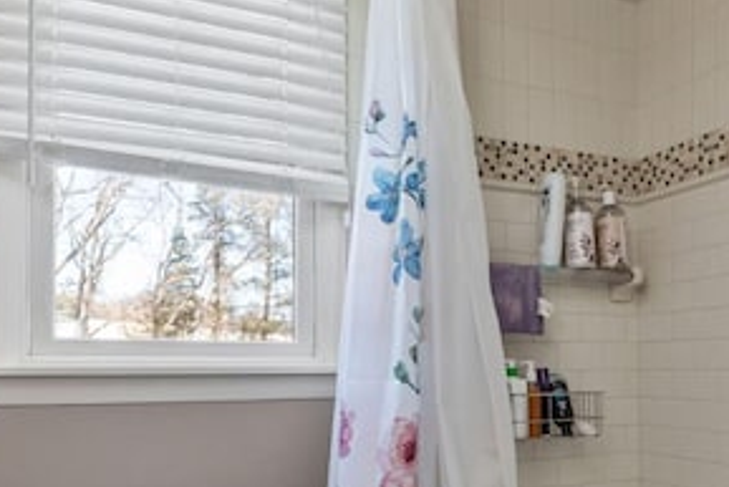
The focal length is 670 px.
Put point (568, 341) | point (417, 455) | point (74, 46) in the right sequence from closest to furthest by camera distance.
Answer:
point (417, 455), point (74, 46), point (568, 341)

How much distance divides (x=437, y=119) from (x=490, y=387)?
589mm

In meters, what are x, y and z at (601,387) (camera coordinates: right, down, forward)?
(0.72, 0.43, 1.91)

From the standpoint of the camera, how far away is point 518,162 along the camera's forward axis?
1.95 metres

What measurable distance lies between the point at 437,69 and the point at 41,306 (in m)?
0.98

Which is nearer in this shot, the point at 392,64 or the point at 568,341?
the point at 392,64

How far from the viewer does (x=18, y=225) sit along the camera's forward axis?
148cm

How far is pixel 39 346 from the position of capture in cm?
148

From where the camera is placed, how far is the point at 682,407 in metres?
1.77

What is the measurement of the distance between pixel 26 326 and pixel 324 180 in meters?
0.71

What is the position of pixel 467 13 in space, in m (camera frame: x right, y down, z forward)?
(0.31, -0.63, 2.00)

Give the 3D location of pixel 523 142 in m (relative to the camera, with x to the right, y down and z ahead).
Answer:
(0.47, -0.28, 1.97)

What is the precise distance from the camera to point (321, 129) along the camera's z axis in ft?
5.56

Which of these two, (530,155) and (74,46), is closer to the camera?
(74,46)

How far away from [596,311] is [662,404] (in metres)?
0.34

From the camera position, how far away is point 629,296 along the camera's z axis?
6.47 feet

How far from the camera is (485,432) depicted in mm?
1381

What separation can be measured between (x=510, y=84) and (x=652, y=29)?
1.67 feet

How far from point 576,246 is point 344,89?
2.43 ft

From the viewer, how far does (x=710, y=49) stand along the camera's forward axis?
6.10ft

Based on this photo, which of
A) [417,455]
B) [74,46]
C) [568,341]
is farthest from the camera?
[568,341]

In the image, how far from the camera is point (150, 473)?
1451 mm

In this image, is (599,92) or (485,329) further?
(599,92)
